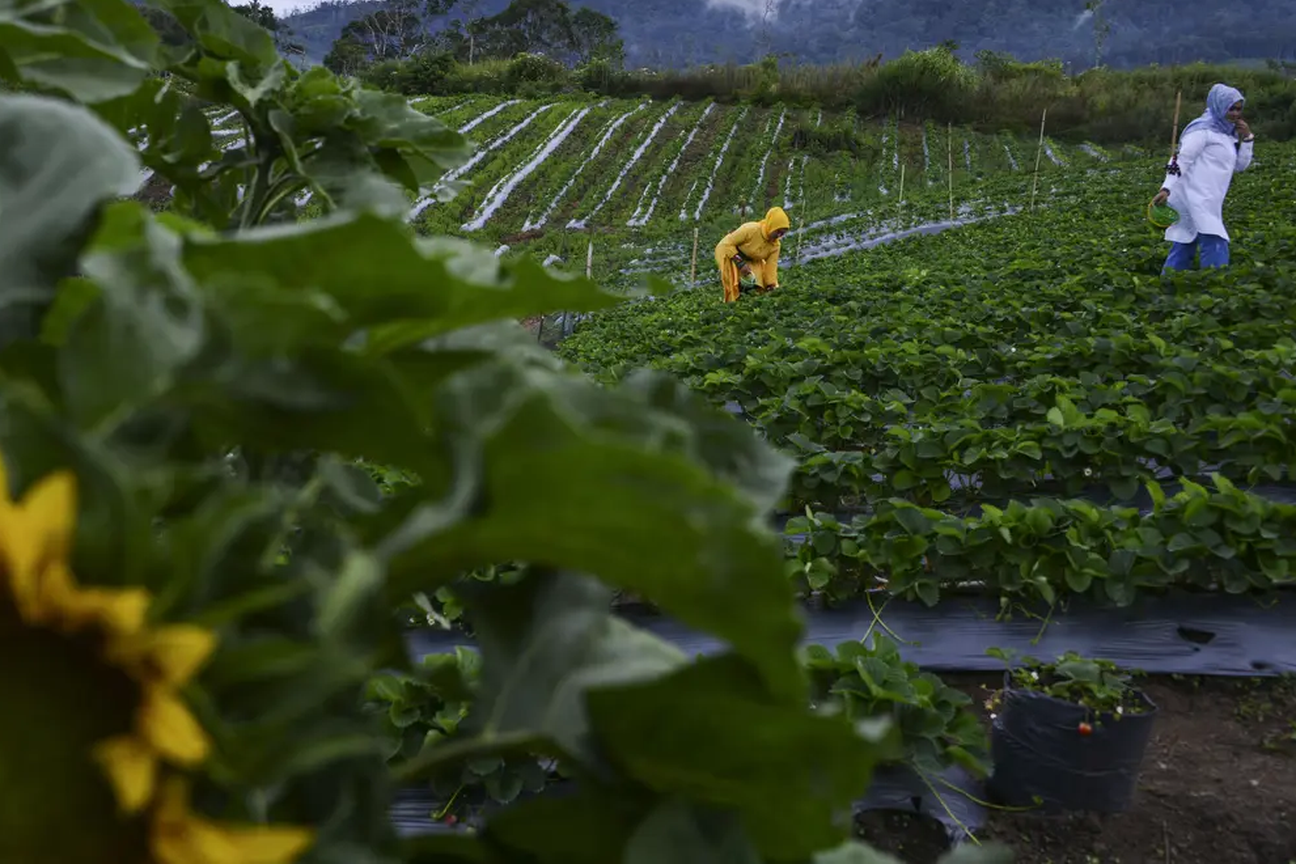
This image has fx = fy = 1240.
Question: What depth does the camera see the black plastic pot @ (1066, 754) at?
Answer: 257.0 cm or so.

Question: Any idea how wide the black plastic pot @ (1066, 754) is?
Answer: 31.1 cm, roughly.

